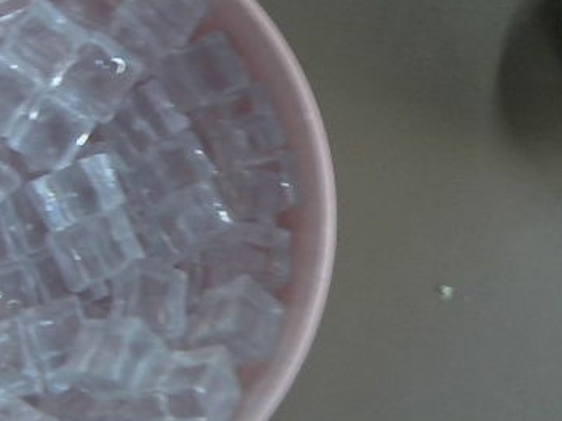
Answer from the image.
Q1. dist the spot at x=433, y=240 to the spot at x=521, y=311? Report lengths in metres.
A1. It's about 0.048 m.

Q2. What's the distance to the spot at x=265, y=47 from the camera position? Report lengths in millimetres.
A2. Somewhere near 230 mm.

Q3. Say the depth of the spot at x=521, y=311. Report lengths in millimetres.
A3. Its depth is about 321 mm.

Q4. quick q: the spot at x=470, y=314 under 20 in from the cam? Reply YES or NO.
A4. YES

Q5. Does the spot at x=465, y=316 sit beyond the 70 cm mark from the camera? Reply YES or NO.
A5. NO

